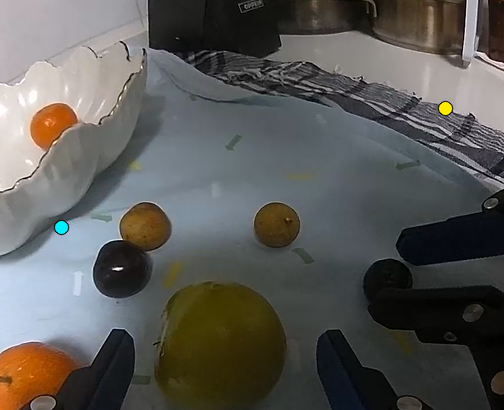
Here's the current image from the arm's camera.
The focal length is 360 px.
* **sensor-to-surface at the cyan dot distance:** 8 in.
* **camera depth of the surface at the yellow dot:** 10 in.
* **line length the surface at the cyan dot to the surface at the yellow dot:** 12 in.
